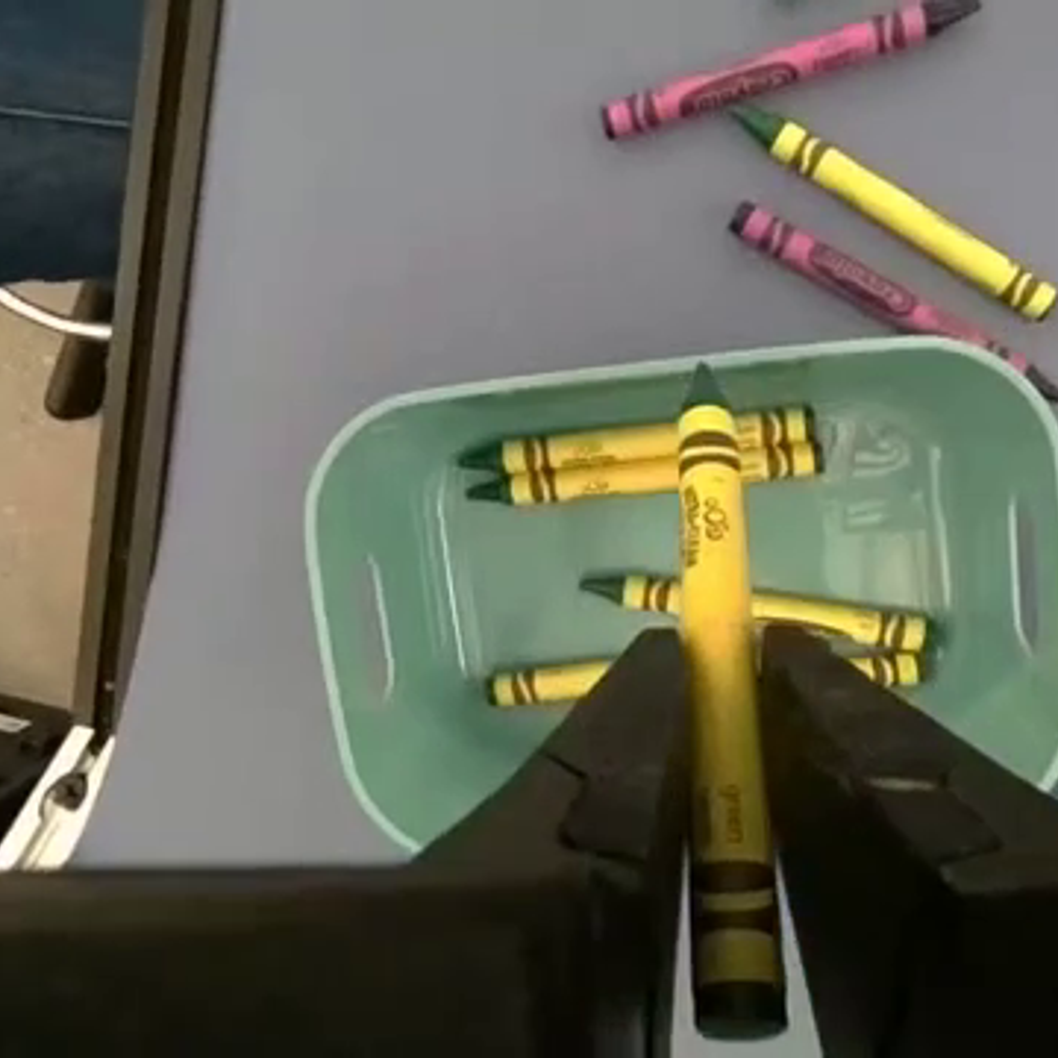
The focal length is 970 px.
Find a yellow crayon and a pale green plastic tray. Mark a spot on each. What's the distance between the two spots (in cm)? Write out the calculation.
Yellow crayon: at (909, 218), depth ≈ 22.9 cm
Pale green plastic tray: at (930, 524), depth ≈ 24.5 cm
Offset across the image ≈ 7.4 cm
Depth offset = 24.5 - 22.9 = 1.6 cm
Straight-line distance = sqrt(offset across the image^2 + depth offset^2) = sqrt(7.4^2 + 1.6^2) = 7.6 cm
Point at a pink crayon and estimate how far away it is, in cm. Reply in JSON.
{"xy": [830, 268], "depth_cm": 23.3}
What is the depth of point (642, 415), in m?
0.242
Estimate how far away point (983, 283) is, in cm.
23.1
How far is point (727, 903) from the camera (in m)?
0.087
